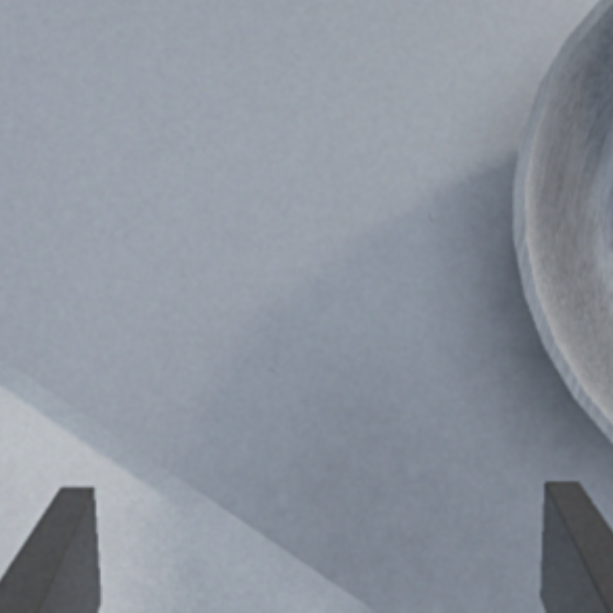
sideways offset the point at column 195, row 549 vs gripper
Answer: 3.5 cm left
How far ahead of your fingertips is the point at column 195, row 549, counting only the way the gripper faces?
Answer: roughly 10.5 cm
